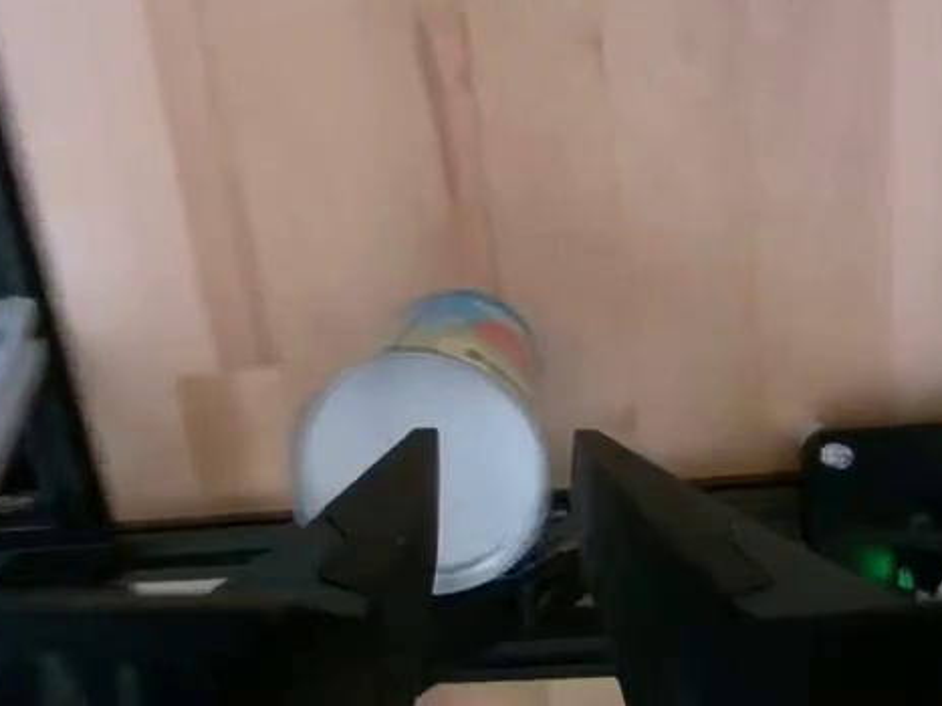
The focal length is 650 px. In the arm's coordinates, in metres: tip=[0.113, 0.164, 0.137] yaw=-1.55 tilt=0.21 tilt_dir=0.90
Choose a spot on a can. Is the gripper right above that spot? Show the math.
Can: pixel (446, 382)
Spot straight below the gripper: (541, 300)
Offset right in the picture ≈ -0.020 m
Offset up in the picture ≈ -0.005 m
Picture right, in the arm's axes = (cos(yaw), sin(yaw)) = (cos(-1.55), sin(-1.55)) = (0.021, -1.000)
Picture up, in the arm's axes = (-sin(yaw), cos(yaw)) = (1.000, 0.021)
Move = offset right · picture right + offset up · picture up = -0.020 · (0.021, -1.000) + (-0.005) · (1.000, 0.021) = (-0.005, 0.020) m
New position = tip + move = (0.113, 0.164) + (-0.005, 0.020) = (0.108, 0.184) m
Length of the move = √((-0.005)² + 0.020²) = 0.021 m
Lined up (within 0.02 m)? 0.021 ≥ 0.02, so no
